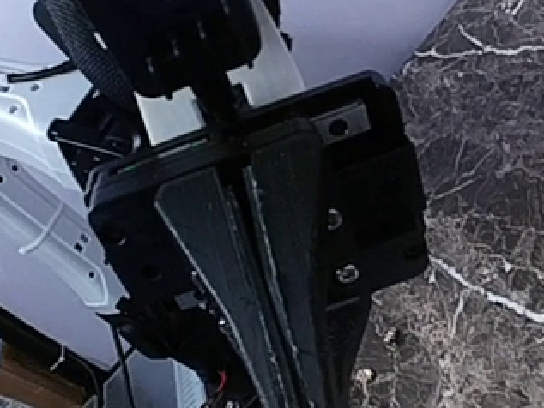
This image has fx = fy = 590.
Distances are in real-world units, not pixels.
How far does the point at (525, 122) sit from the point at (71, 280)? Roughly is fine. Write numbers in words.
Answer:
Four hundred eighteen millimetres
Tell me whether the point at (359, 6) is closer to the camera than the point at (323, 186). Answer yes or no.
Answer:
No
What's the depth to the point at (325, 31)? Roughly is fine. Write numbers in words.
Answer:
Seven hundred twenty-three millimetres
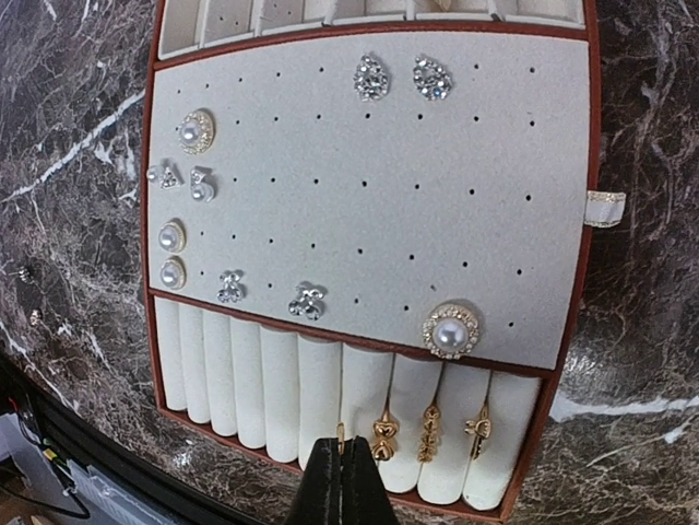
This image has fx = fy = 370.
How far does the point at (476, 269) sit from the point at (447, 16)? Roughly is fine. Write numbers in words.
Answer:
Sixty-eight millimetres
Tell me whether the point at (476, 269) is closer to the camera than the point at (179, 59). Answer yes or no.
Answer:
Yes
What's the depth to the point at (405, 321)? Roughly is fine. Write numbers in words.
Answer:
One hundred one millimetres
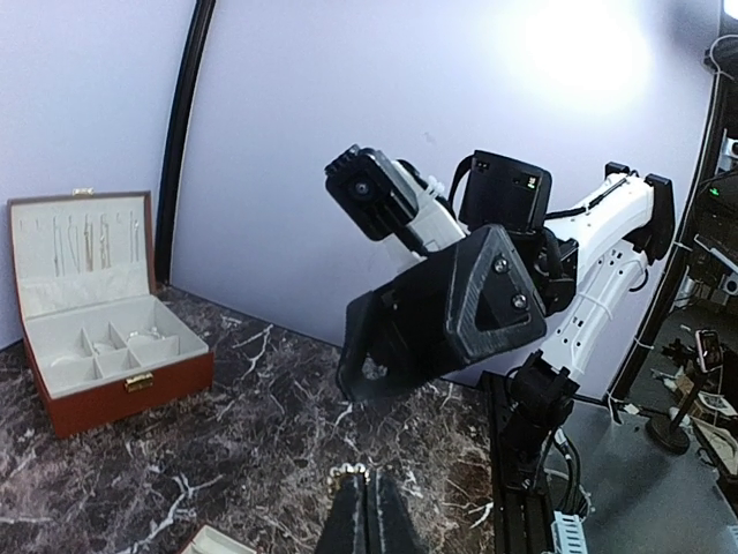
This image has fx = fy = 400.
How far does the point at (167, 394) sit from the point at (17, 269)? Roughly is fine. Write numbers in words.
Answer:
Two hundred seventy-seven millimetres
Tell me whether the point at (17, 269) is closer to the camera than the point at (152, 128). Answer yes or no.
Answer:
Yes
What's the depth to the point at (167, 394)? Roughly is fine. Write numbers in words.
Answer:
Four hundred fifty millimetres
